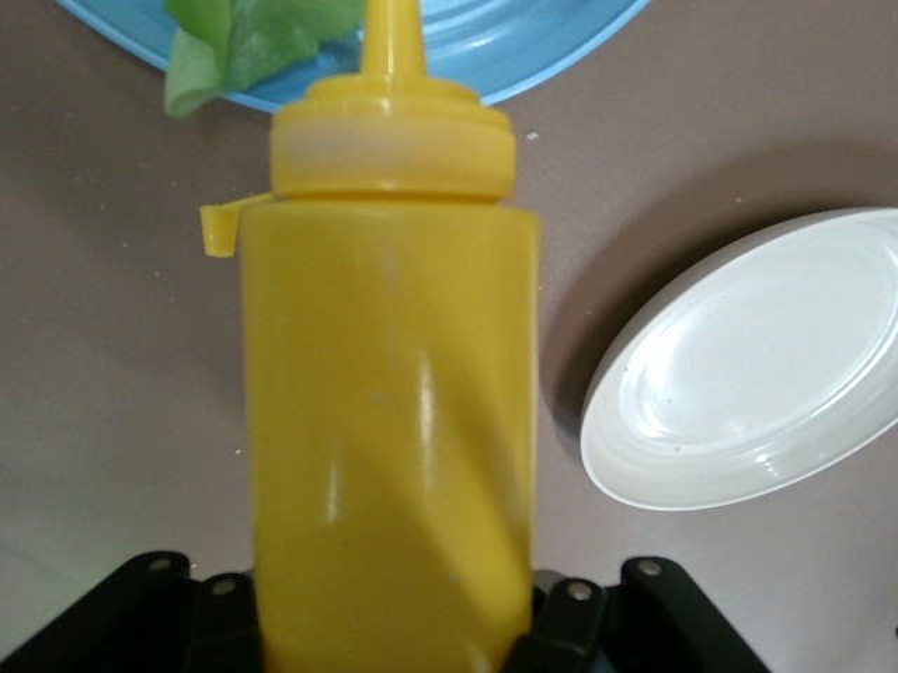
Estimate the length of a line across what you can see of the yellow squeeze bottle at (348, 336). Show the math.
Actual span ≈ 4.3 cm
Edges: (244, 336), (536, 336)
Span in the image = 536 − 244 = 292 px
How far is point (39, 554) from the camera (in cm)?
28.5
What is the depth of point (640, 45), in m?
0.176
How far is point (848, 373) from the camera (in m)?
0.300
